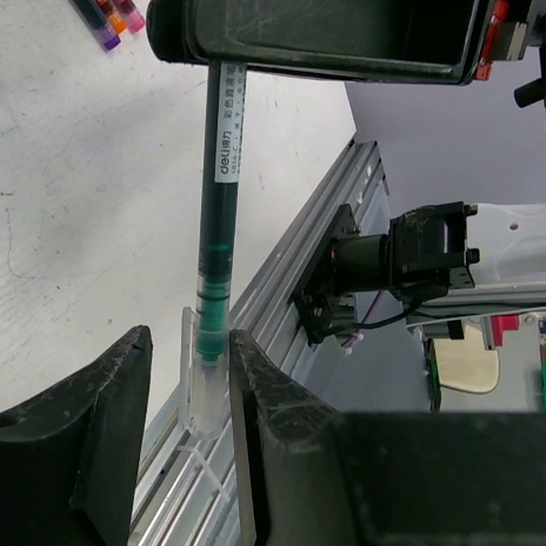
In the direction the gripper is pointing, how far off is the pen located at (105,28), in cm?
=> 20.1
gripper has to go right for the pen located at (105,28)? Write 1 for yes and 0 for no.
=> 0
